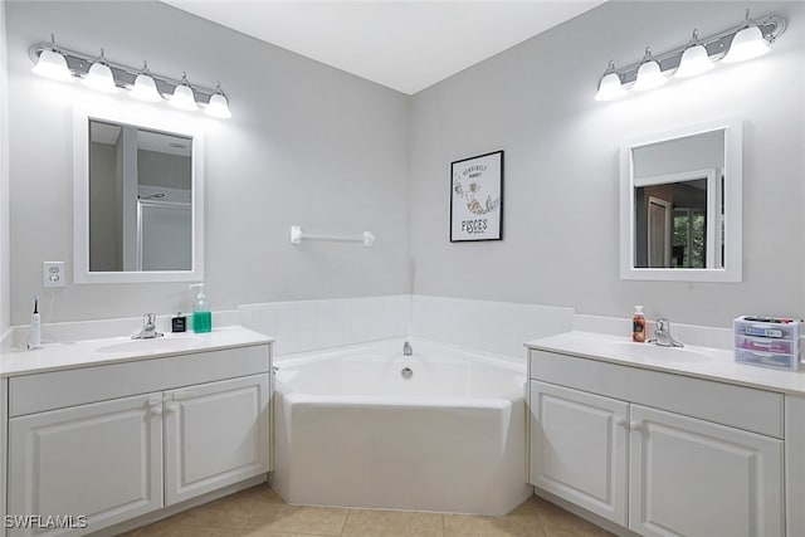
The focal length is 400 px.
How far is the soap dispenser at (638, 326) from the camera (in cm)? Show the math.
Endpoints: (639, 305), (639, 342)
Physical size ≈ 18.4 cm
Size in pixels = 342 − 305 = 37 px
Distance from the camera = focal length × physical size / size in pixels = 400 × 18.4 / 37 = 198.9 cm
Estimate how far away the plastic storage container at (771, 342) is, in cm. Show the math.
Endpoints: (733, 342), (800, 342)
Physical size ≈ 25.4 cm
Size in pixels = 800 − 733 = 67 px
Distance from the camera = focal length × physical size / size in pixels = 400 × 25.4 / 67 = 151.6 cm
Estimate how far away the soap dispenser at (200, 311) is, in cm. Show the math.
Endpoints: (201, 283), (202, 333)
Physical size ≈ 27.6 cm
Size in pixels = √((202 − 201)² + (333 − 283)²) = 50 px
Distance from the camera = focal length × physical size / size in pixels = 400 × 27.6 / 50 = 220.8 cm
